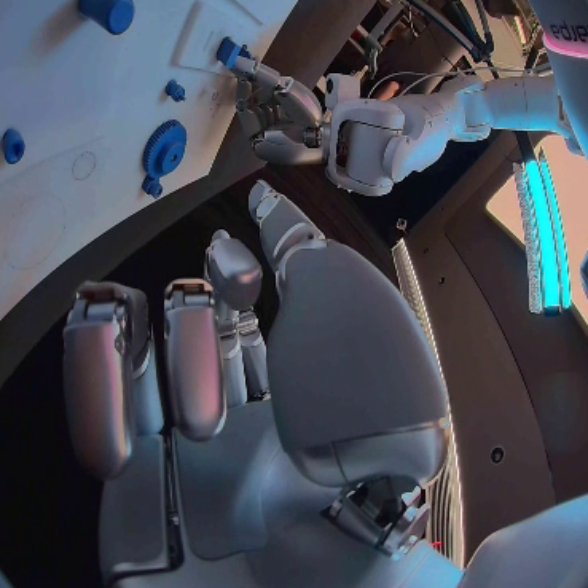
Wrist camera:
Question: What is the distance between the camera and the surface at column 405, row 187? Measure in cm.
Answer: 223.7 cm

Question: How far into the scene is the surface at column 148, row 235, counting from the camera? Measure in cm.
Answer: 31.3 cm

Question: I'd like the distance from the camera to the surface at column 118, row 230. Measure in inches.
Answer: 8.7 in

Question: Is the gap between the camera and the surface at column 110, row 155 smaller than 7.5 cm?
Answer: no

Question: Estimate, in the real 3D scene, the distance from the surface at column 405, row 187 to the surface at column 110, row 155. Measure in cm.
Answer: 272.8 cm

